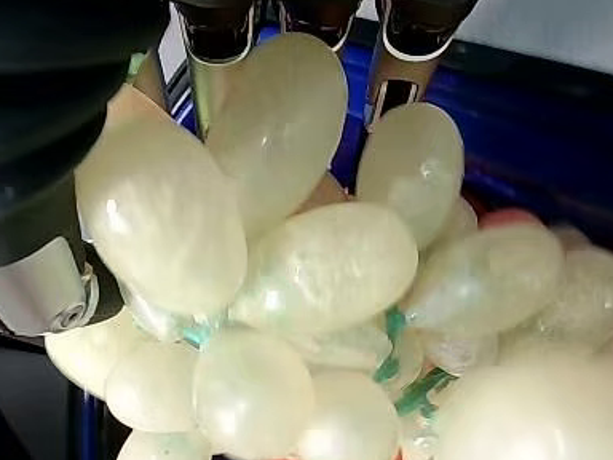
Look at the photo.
So how far away from us is the point at (75, 262) in this picture? Measure in cm.
Answer:
7.9 centimetres
Distance of the point at (99, 293) from the lens? Measure in cm.
Answer:
9.3 centimetres
What's the z-distance of the point at (130, 98) from the camera? Measure in cm.
Answer:
8.3 centimetres
What is the distance between the point at (23, 265) and the point at (336, 278), measured point to point? Measure in cm.
Answer:
4.8 centimetres
